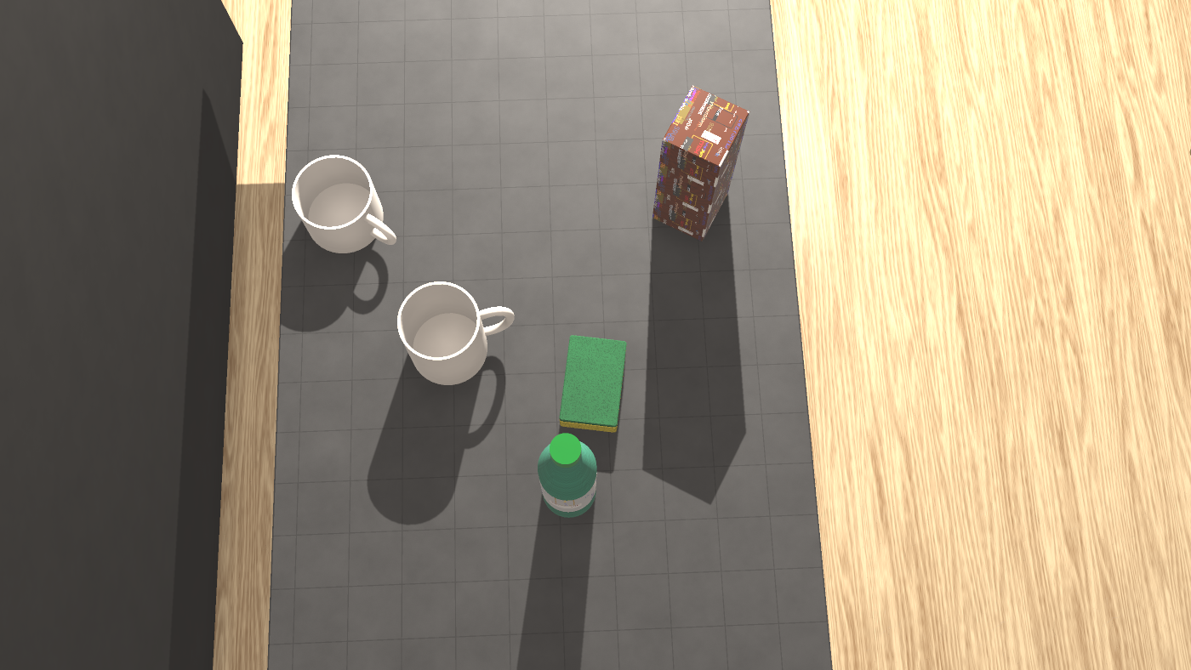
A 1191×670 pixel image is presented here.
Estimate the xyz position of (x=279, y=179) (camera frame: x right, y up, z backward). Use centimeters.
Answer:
(-56.2, 27.6, -219.6)

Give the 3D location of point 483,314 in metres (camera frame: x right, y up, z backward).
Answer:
(-0.122, 0.023, -1.346)

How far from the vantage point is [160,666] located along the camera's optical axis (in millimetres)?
1711

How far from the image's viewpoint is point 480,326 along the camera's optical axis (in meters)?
1.335

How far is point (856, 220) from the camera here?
2.179 metres

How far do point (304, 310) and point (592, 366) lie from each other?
34.7 centimetres

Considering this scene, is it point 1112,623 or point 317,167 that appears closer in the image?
point 317,167

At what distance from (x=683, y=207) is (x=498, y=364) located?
0.278 meters

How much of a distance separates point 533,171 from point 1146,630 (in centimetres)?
126.2

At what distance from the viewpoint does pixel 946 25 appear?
7.525 feet

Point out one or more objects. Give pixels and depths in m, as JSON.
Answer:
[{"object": "bottle", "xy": [567, 476], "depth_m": 1.209}]

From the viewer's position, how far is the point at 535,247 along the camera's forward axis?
146.7 centimetres

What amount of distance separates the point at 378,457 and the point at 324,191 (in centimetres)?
33.3

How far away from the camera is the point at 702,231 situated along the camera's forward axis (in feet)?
4.731

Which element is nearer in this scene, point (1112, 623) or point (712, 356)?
point (712, 356)

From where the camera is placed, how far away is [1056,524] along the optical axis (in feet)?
6.638

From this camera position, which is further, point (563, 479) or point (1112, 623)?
point (1112, 623)

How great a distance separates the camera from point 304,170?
4.636 ft
